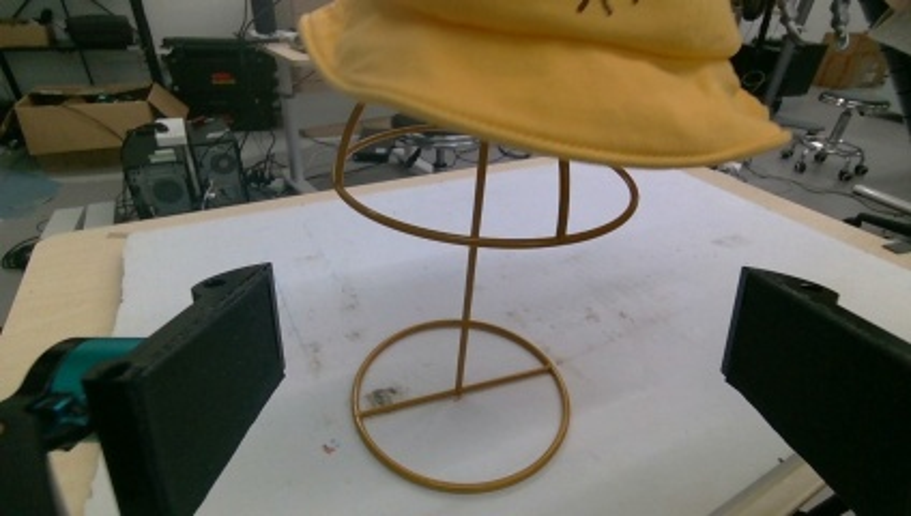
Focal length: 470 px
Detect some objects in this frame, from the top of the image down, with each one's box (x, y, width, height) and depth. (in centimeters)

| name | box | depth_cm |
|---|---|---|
| yellow bucket hat | [299, 0, 490, 168] | 15.4 |
| cardboard box | [812, 32, 75, 56] | 363.0 |
| cardboard box | [15, 84, 174, 86] | 212.5 |
| swivel stool | [780, 90, 110, 91] | 264.8 |
| black computer speaker | [189, 120, 60, 89] | 166.7 |
| black computer speaker | [127, 161, 66, 58] | 146.4 |

